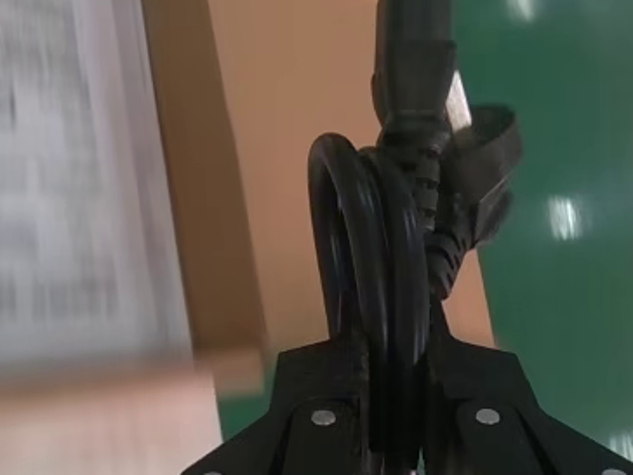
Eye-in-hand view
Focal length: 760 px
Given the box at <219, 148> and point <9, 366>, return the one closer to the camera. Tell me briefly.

Closer: point <9, 366>

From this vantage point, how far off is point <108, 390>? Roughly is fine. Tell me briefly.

32 cm.

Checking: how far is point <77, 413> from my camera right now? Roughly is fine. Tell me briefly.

Approximately 30 cm.

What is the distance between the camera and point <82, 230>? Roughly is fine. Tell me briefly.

Around 34 cm.

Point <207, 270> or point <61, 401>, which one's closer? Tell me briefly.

Closer: point <61, 401>

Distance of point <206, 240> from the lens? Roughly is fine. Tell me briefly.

About 35 cm.

